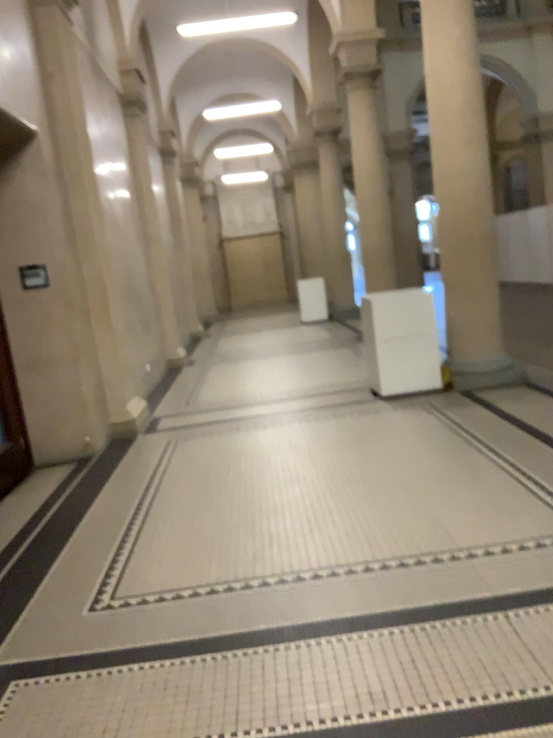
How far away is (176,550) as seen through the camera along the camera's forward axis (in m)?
3.32

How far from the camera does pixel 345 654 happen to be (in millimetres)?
2264

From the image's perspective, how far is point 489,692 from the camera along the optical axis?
1988 millimetres

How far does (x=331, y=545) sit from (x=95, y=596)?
3.80 feet

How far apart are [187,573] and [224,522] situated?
0.60 meters

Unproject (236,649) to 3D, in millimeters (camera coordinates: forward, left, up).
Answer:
(2385, 158, -1075)

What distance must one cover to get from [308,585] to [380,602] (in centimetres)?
36

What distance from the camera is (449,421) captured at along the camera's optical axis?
500 centimetres

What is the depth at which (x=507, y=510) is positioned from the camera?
324 centimetres

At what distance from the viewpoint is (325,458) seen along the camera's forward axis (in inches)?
177

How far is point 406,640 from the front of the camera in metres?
2.30

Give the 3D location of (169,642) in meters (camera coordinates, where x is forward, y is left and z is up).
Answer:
(2.48, 0.43, -1.10)

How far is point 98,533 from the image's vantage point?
368 centimetres

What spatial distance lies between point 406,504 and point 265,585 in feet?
3.43

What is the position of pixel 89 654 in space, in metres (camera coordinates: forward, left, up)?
(2.47, 0.75, -1.14)

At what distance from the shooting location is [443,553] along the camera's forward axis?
288 centimetres
